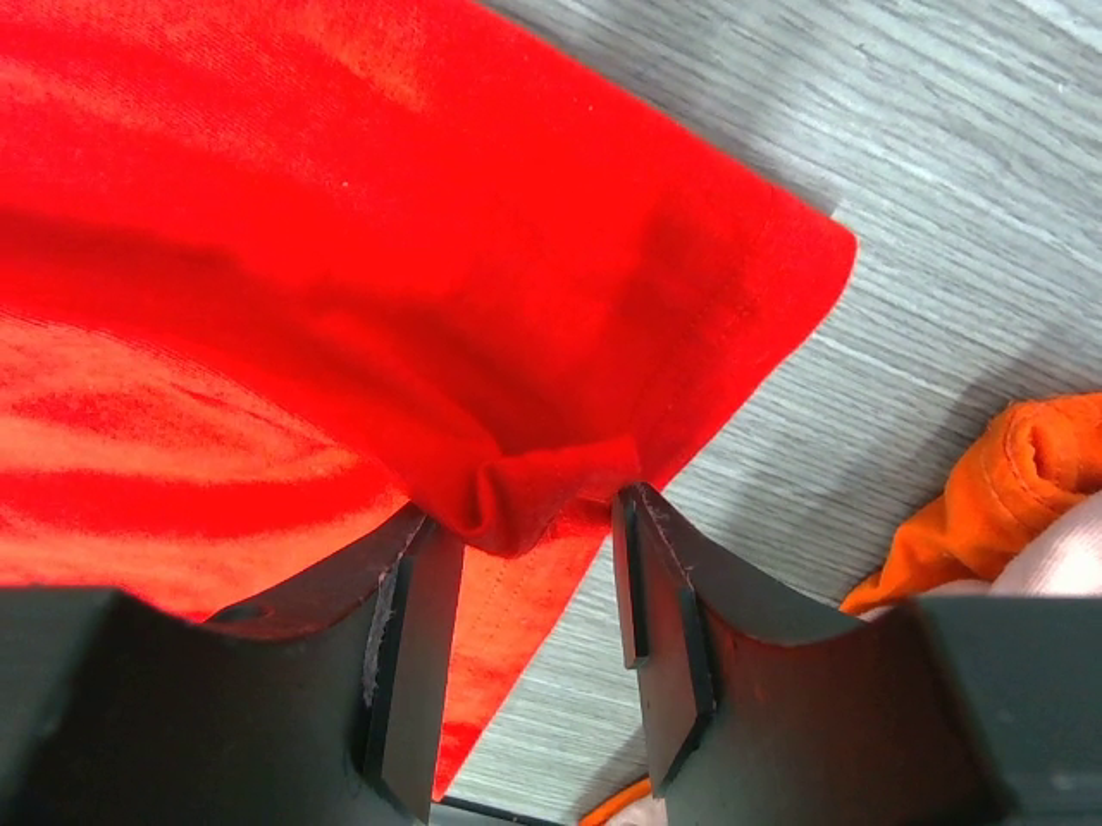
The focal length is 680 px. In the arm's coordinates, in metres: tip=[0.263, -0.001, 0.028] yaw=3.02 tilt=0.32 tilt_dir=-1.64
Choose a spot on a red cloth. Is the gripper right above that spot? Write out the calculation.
Red cloth: at (341, 258)
Going straight down, the gripper lands at: (541, 493)
Offset right in the picture ≈ -0.039 m
Offset up in the picture ≈ 0.050 m
Picture right, in the arm's axes = (cos(yaw), sin(yaw)) = (cos(3.02), sin(3.02)) = (-0.993, 0.121)
Picture up, in the arm's axes = (-sin(yaw), cos(yaw)) = (-0.121, -0.993)
Move = offset right × picture right + offset up × picture up = -0.039 × (-0.993, 0.121) + 0.050 × (-0.121, -0.993) = (0.033, -0.054) m
Goal = tip + move = (0.263, -0.001) + (0.033, -0.054) = (0.296, -0.055) m
Distance to move = √(0.033² + (-0.054)²) = 0.063 m
Lined up (within 0.02 m)? 0.063 ≥ 0.02, so no
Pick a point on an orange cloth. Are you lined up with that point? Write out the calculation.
Orange cloth: at (1030, 468)
Going straight down, the gripper lands at: (541, 493)
Offset right in the picture ≈ 0.099 m
Offset up in the picture ≈ 0.014 m
Picture right, in the arm's axes = (cos(yaw), sin(yaw)) = (cos(3.02), sin(3.02)) = (-0.993, 0.121)
Picture up, in the arm's axes = (-sin(yaw), cos(yaw)) = (-0.121, -0.993)
Move = offset right × picture right + offset up × picture up = 0.099 × (-0.993, 0.121) + 0.014 × (-0.121, -0.993) = (-0.100, -0.002) m
Goal = tip + move = (0.263, -0.001) + (-0.100, -0.002) = (0.163, -0.003) m
Distance to move = √((-0.100)² + (-0.002)²) = 0.100 m
Lined up (within 0.02 m)? 0.100 ≥ 0.02, so no
